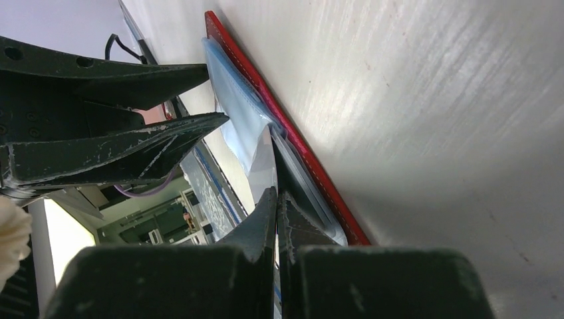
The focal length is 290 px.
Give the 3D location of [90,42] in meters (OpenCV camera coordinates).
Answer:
(-0.461, -0.287, 0.689)

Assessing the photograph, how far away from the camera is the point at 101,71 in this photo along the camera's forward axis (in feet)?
0.595

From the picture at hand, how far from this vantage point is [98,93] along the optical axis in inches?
7.60

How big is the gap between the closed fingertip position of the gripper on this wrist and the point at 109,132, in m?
0.141

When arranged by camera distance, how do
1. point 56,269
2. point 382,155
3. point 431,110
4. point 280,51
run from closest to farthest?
point 431,110, point 382,155, point 280,51, point 56,269

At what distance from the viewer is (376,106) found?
8.6cm

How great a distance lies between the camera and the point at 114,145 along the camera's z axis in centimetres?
17.1

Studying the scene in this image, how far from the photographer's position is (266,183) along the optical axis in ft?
0.585

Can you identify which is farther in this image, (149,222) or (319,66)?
(149,222)

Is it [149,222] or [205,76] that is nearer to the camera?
[205,76]

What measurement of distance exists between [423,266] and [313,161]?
0.099 metres

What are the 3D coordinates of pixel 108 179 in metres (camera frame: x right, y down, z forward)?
(-0.114, 0.012, 0.189)

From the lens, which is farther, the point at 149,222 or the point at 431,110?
the point at 149,222

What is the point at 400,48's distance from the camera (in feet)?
0.232

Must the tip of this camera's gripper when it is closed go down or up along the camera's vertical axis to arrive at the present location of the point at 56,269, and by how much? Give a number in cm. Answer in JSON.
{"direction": "down", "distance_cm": 126.9}

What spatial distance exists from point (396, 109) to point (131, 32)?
72.6 centimetres

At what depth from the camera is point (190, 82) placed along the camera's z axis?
21.3 cm

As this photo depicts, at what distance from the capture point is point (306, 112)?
0.401 feet

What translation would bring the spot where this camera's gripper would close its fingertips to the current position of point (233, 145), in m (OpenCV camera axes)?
(-0.034, -0.028, 0.068)

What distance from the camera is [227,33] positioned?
0.151 m

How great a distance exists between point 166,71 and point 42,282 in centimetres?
424.9

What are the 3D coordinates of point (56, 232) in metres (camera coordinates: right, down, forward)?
(-2.863, 0.924, 3.633)

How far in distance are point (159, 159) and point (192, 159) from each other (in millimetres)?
361

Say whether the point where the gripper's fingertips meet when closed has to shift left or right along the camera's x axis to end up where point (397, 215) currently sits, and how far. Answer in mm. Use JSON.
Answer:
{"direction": "right", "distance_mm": 41}

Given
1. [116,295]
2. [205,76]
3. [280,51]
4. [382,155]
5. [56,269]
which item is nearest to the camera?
[116,295]

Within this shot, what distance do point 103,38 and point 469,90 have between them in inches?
33.28

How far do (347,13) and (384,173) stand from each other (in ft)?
0.165
